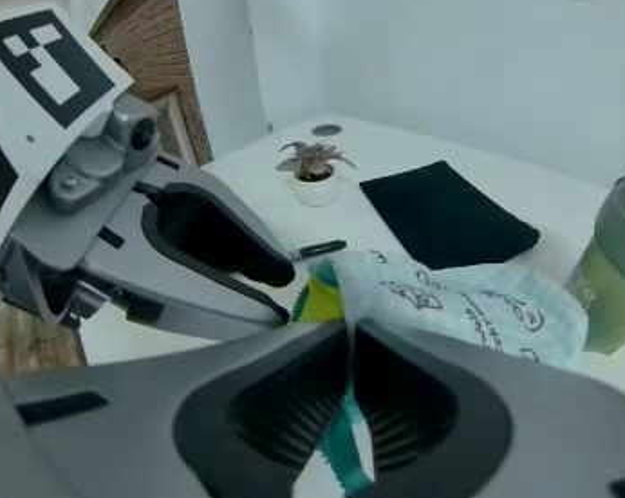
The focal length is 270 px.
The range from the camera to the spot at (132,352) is 24.0 cm.
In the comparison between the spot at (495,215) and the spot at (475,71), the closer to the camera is the spot at (495,215).
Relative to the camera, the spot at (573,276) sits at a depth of 16.0 cm.
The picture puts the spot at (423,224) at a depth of 29.7 cm.
